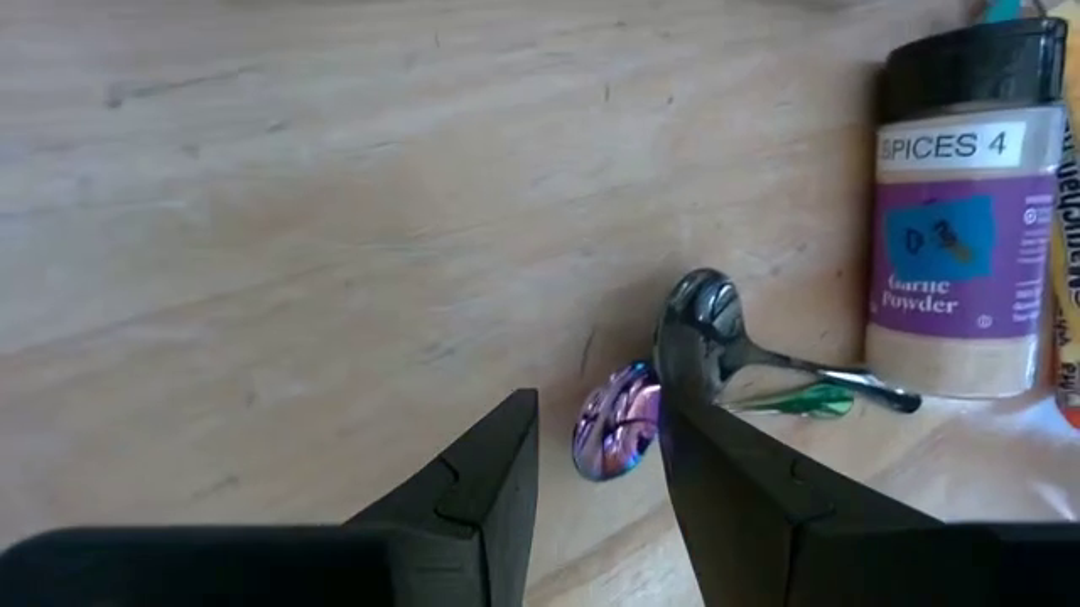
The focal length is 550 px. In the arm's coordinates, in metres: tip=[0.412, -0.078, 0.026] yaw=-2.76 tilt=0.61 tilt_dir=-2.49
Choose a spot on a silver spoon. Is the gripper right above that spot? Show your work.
Silver spoon: at (702, 344)
Where the gripper would land: (530, 373)
Gap right in the image ~ 0.042 m
Gap up in the image ~ 0.003 m
Image right, in the arm's axes = (cos(yaw), sin(yaw)) = (cos(-2.76), sin(-2.76)) = (-0.928, -0.372)
Image up, in the arm's axes = (-sin(yaw), cos(yaw)) = (0.372, -0.928)
Move = gap right * image right + gap up * image up = 0.042 * (-0.928, -0.372) + 0.003 * (0.372, -0.928) = (-0.038, -0.018) m
Target = tip + move = (0.412, -0.078) + (-0.038, -0.018) = (0.374, -0.096) m
Length of the move = sqrt((-0.038)**2 + (-0.018)**2) = 0.042 m
Lined up (within 0.02 m)? 0.042 >= 0.02, so no
